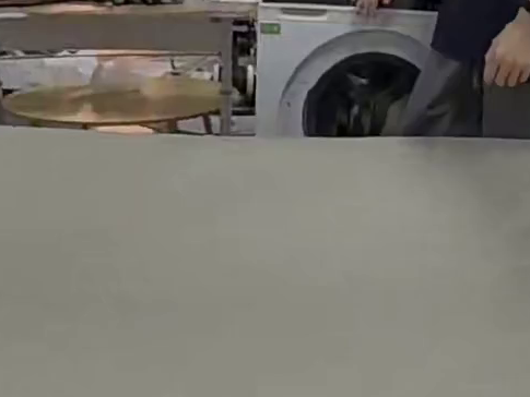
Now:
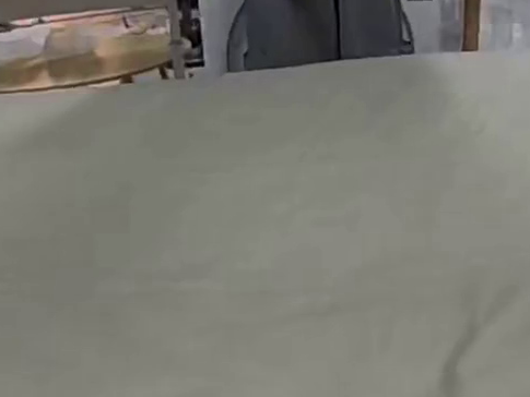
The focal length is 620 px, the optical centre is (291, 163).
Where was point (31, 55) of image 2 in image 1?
[77, 85]
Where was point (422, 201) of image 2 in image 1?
[498, 303]
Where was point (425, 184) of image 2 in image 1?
[500, 285]
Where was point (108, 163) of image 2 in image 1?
[169, 222]
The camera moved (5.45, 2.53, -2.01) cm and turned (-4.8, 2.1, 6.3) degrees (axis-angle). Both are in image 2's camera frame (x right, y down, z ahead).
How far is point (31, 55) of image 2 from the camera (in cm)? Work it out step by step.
Same point in image 1: (77, 85)
Lens distortion: too large to triangulate
Depth ≈ 202.7 cm
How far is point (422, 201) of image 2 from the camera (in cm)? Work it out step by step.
Same point in image 1: (498, 303)
Lens distortion: too large to triangulate
Depth ≈ 54.5 cm
